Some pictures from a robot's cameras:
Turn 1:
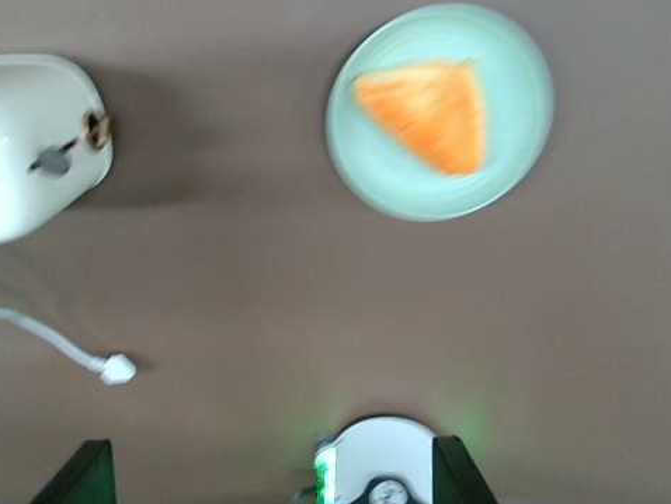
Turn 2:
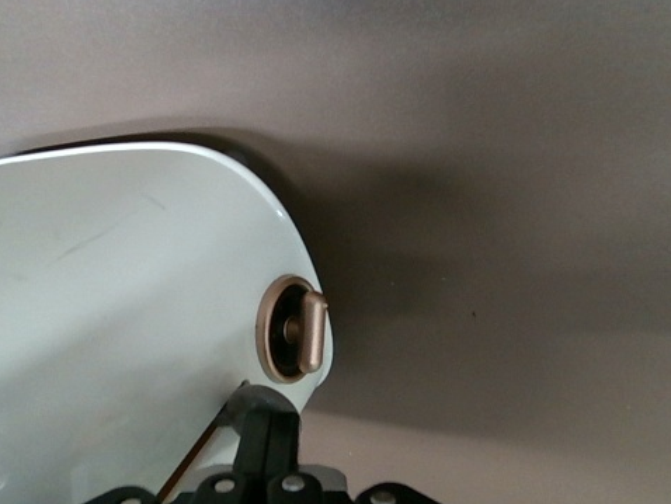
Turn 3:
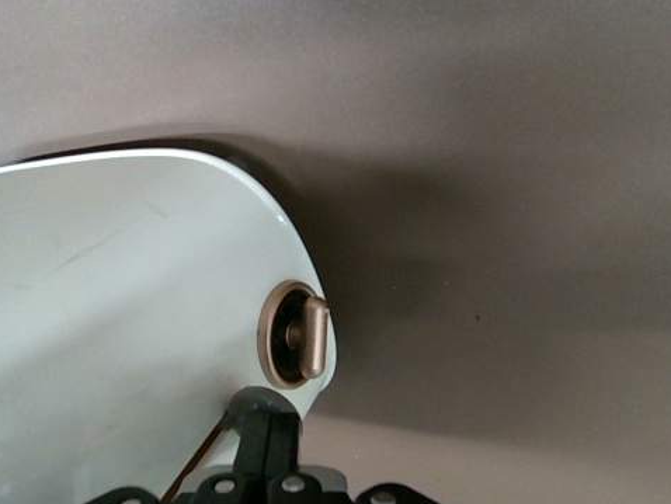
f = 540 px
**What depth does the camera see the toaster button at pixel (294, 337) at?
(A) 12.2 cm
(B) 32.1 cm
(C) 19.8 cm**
(C)

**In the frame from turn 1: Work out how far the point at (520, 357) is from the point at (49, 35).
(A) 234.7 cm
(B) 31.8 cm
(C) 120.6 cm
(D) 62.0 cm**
(D)

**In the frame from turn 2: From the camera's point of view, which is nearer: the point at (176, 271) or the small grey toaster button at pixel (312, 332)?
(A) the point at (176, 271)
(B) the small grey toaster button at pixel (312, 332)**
(A)

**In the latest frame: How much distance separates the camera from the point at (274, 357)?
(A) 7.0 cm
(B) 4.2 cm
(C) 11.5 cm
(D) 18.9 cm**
(D)

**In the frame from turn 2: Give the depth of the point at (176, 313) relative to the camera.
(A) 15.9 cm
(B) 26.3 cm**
(A)

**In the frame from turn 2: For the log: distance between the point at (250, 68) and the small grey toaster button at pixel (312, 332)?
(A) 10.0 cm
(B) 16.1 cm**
(A)

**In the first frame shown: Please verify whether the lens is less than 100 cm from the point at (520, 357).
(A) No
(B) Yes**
(B)

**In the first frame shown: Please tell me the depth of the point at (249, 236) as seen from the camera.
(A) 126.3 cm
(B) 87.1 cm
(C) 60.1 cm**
(C)

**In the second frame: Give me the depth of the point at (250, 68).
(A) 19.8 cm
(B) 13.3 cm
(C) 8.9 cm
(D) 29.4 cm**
(A)

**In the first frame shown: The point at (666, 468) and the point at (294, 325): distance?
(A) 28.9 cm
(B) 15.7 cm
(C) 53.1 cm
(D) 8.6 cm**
(C)

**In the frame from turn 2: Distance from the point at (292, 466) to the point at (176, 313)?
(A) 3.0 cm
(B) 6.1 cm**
(B)

